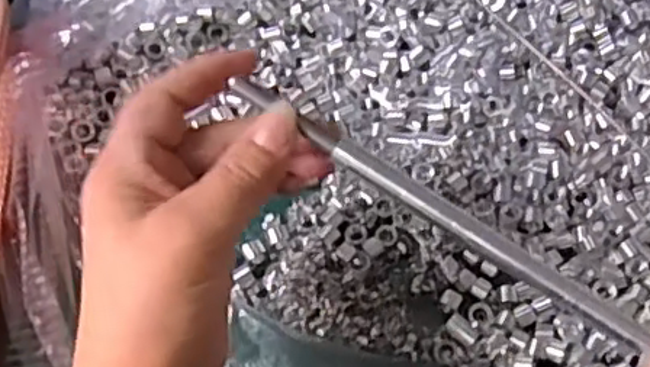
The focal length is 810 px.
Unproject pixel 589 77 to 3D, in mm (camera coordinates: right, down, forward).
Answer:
(151, -60, 443)

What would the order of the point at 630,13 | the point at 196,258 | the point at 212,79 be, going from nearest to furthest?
the point at 196,258 < the point at 212,79 < the point at 630,13

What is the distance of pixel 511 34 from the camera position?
17.95 inches

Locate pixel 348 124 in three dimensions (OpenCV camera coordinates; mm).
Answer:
(14, -34, 461)

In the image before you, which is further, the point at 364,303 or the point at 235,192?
the point at 364,303

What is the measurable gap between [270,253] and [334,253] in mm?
34

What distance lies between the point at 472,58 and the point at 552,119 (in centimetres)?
5.9

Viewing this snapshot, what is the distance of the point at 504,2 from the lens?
46.5 cm

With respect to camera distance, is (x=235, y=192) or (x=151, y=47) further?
(x=151, y=47)

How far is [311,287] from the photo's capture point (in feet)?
1.36

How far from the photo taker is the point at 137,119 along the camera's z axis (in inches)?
12.80

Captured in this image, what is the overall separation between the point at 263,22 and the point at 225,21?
0.02m

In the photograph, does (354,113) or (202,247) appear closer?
(202,247)

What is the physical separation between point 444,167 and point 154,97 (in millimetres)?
167

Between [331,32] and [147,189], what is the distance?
20.3 centimetres

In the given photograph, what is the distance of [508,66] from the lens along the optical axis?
17.76 inches

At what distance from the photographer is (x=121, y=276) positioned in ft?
0.99

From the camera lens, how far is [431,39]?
18.57 inches

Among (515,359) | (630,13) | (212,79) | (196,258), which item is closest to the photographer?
(196,258)

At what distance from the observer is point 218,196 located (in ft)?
1.00

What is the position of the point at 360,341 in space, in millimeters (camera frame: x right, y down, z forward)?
(18, 78, 405)

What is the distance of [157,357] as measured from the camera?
0.29 m

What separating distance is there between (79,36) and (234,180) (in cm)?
22.0
